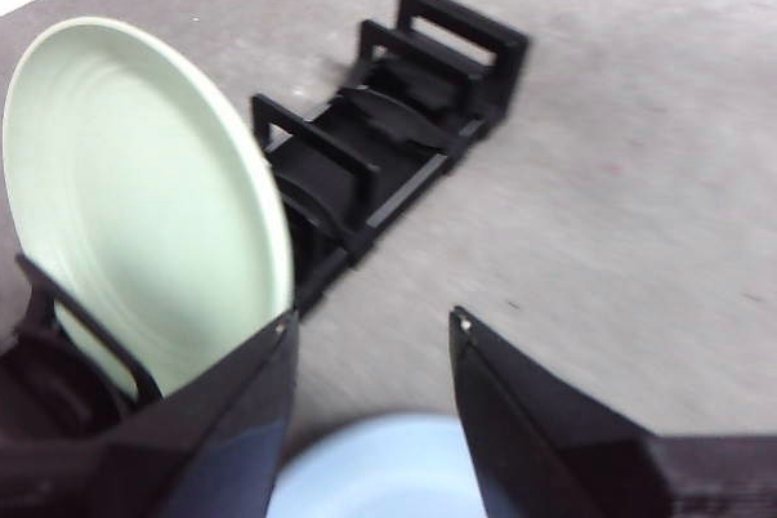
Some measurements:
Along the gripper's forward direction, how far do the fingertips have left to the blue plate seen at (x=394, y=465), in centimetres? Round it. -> 14 centimetres
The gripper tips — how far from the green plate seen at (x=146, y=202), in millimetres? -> 220 millimetres
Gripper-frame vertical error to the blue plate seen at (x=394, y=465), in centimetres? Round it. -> 17 centimetres down
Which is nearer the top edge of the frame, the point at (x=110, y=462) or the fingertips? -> the fingertips
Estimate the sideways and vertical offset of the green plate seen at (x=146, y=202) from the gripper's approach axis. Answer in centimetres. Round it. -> 12 centimetres to the left and 3 centimetres down
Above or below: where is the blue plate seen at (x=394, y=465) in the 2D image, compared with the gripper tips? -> below
